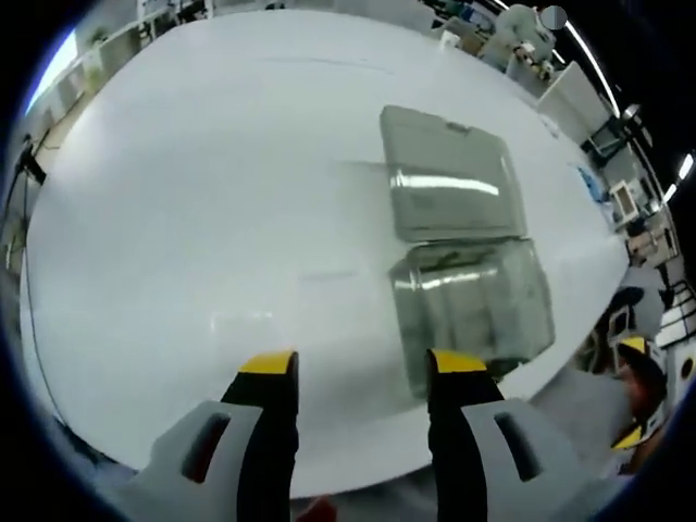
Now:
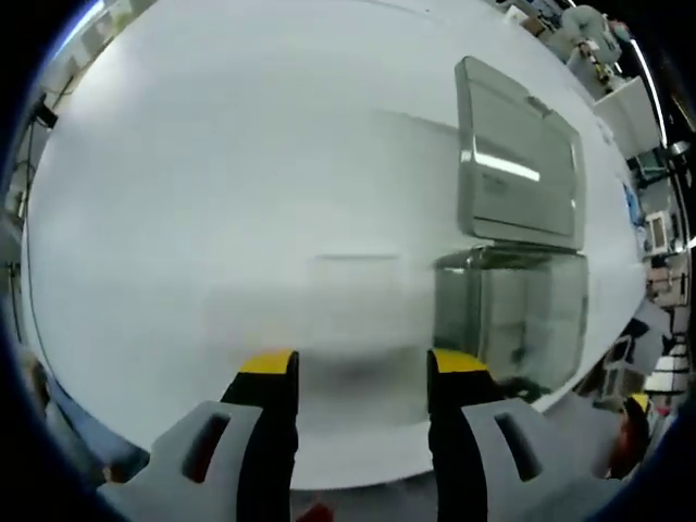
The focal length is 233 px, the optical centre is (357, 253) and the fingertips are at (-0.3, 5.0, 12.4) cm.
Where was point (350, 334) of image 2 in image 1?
[332, 338]
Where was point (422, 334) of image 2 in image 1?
[391, 331]
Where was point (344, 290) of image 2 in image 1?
[322, 304]
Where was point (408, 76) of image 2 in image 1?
[348, 126]
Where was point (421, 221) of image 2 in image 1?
[373, 241]
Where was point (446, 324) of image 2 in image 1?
[407, 320]
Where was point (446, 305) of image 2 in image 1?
[403, 304]
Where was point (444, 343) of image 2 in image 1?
[410, 334]
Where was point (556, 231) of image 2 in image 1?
[495, 225]
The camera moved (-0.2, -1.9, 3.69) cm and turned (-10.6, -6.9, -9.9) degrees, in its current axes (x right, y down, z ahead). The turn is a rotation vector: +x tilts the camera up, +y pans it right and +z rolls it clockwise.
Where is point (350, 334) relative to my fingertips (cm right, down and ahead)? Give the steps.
Same point in image 1: (332, 338)
Lens distortion: small
With the camera's turn undone = (332, 338) rotated by (10.6, 6.9, 9.9) degrees = (351, 289)
Parallax in y = 289 - 334 = -45 px
Pixels from centre = 289 - 253 = 36 px
Depth = (focal length * move down - pixels from centre * move ahead) / parallax = (233 * (-1.9) - 36 * 3.69) / (-45) = (-442.7 - 132.84) / (-45) = -575.54 / (-45) = 12.8 cm
Right of the camera: about -0.4 cm
Down from the camera: about 4.6 cm
From the fingertips = (right, down, depth) - fingertips = (-0.4, 4.6, 12.8) - (-0.3, 5.0, 12.4) = (-0.1, -0.4, 0.4) cm
Between the fingers? yes
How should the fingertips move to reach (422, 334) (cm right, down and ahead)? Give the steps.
Same point in image 1: (391, 331)
Lens distortion: small
With the camera's turn undone = (391, 331) rotated by (10.6, 6.9, 9.9) degrees = (408, 294)
Parallax in y = 294 - 334 = -40 px
Pixels from centre = 294 - 253 = 41 px
Depth = (focal length * move down - pixels from centre * move ahead) / parallax = (233 * (-1.9) - 41 * 3.69) / (-40) = (-442.7 - 151.29) / (-40) = -593.99 / (-40) = 14.8 cm
Right of the camera: about 4.5 cm
Down from the camera: about 5.5 cm
From the fingertips = (right, down, depth) - fingertips = (4.5, 5.5, 14.8) - (-0.3, 5.0, 12.4) = (4.8, 0.5, 2.4) cm
Between the fingers? no
